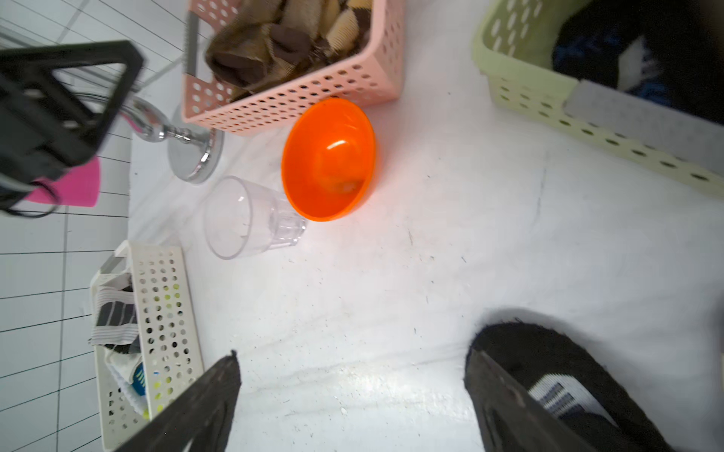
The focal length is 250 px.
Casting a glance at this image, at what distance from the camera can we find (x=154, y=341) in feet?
1.278

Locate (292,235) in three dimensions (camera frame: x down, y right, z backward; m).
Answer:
(0.011, -0.073, -0.312)

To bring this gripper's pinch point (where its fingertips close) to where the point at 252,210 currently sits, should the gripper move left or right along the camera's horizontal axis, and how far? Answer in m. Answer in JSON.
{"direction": "left", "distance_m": 0.098}

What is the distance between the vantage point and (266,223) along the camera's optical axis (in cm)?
26.7

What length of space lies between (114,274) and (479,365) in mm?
640

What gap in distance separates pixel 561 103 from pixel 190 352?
54.6 centimetres

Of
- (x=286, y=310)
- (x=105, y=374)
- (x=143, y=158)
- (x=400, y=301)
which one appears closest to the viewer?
(x=400, y=301)

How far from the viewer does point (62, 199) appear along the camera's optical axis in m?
0.349

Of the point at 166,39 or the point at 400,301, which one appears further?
the point at 166,39

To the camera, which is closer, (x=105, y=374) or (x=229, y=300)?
(x=229, y=300)

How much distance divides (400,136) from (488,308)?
0.175 m

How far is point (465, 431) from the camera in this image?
22.4 cm

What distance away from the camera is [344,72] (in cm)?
21.9

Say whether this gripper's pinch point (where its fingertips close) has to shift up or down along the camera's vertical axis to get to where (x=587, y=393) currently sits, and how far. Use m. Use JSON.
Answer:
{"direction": "down", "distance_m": 0.059}

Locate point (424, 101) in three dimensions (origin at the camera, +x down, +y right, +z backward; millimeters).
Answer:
(-117, 74, -256)

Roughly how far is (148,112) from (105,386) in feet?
1.541

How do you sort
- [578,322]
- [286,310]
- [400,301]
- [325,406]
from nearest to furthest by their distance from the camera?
[578,322], [400,301], [325,406], [286,310]

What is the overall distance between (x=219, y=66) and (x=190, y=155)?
0.712 ft

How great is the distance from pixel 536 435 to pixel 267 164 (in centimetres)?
37.7

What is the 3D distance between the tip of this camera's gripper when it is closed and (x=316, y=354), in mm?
240

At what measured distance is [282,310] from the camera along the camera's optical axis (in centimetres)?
34.4

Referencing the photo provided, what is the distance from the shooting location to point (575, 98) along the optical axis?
0.429 feet

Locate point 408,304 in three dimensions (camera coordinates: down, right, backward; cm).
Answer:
(7.4, 5.7, -25.5)

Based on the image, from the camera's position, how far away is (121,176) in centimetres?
66.1

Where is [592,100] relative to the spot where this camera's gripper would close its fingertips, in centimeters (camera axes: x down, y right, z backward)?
(-11.0, 12.1, -3.2)

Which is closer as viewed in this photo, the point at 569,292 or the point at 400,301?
the point at 569,292

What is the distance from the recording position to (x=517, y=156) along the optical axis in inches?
8.41
